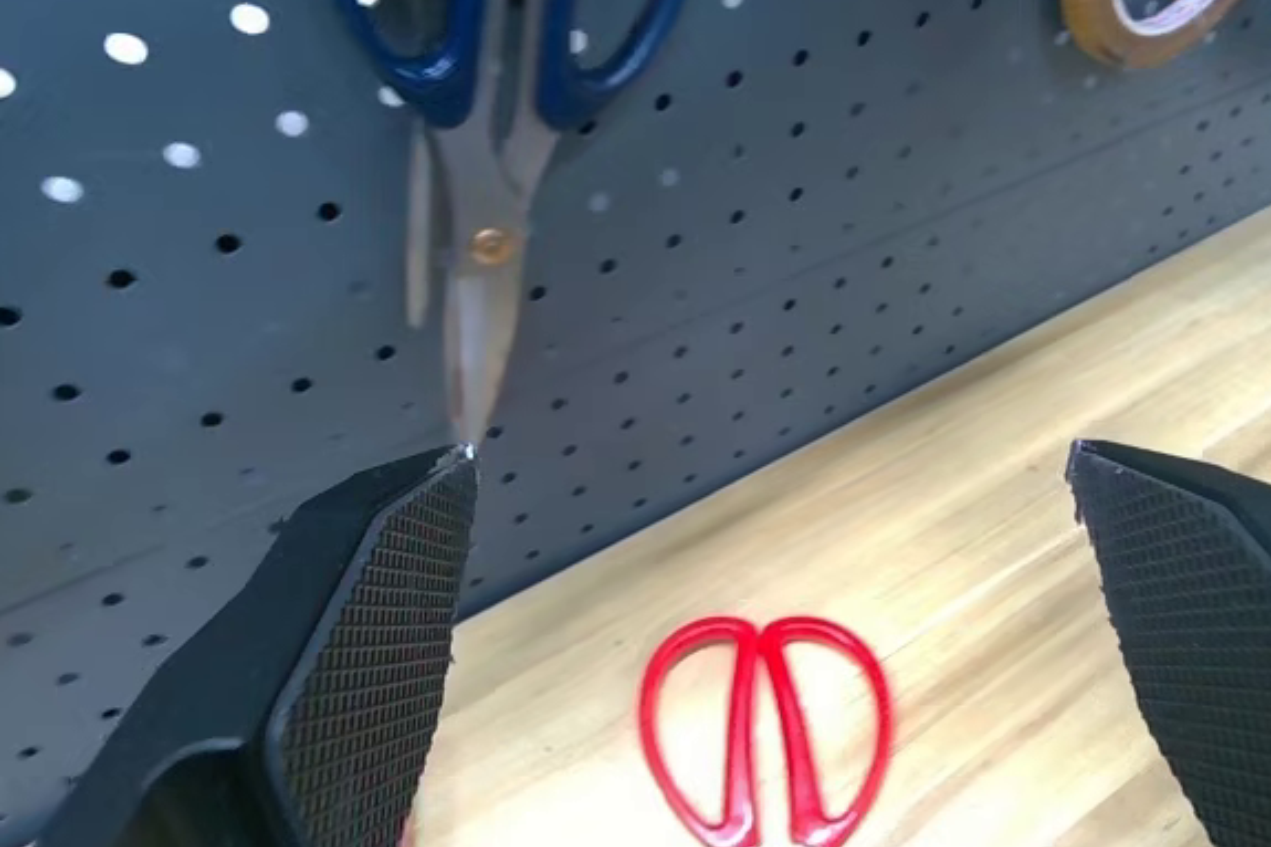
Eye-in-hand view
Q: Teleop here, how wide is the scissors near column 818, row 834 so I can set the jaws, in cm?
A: 9cm
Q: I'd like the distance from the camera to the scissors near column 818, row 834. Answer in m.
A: 0.27m
